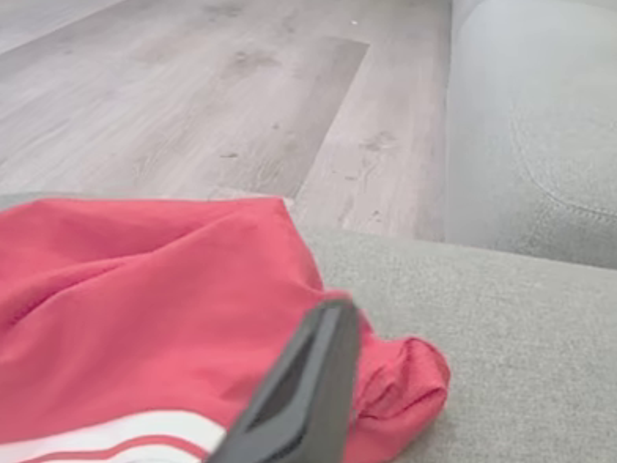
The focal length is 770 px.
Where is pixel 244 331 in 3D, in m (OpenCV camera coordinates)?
(-0.019, 0.032, 0.258)

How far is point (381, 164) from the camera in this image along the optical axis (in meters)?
1.564

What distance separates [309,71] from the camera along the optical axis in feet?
6.852

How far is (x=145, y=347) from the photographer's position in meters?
0.267

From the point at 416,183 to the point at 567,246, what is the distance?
2.824ft

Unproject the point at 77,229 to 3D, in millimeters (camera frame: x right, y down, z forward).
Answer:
(-85, 0, 323)

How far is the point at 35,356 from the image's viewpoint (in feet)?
0.873

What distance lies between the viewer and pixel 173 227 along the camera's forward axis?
311 millimetres

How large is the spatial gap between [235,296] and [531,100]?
2.328 feet

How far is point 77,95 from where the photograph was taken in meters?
1.712

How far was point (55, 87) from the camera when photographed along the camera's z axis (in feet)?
5.727

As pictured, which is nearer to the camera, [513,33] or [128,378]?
[128,378]

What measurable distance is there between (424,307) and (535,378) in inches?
3.04

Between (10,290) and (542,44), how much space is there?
987 mm

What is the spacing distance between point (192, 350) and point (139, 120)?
1419mm

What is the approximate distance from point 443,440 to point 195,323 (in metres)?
0.108

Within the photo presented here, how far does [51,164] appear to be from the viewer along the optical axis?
1.405m

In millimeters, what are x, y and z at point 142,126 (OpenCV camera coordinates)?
(-305, -199, 1600)

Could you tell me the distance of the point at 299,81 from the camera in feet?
6.561
